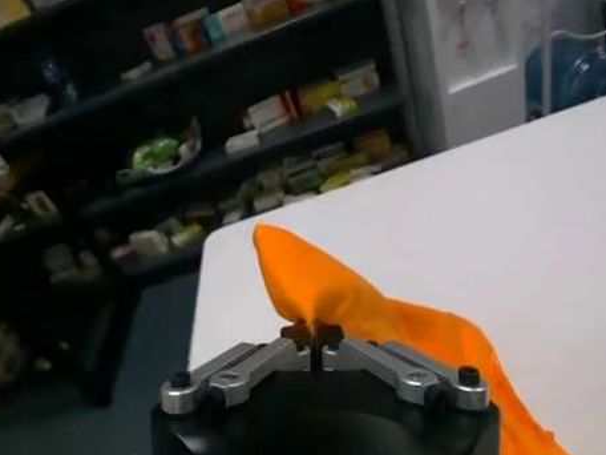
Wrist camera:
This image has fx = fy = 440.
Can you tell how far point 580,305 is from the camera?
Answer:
0.41 meters.
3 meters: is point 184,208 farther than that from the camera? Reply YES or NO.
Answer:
NO.
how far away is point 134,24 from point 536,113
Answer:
1.57 meters.
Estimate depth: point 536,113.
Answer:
1.71 meters.
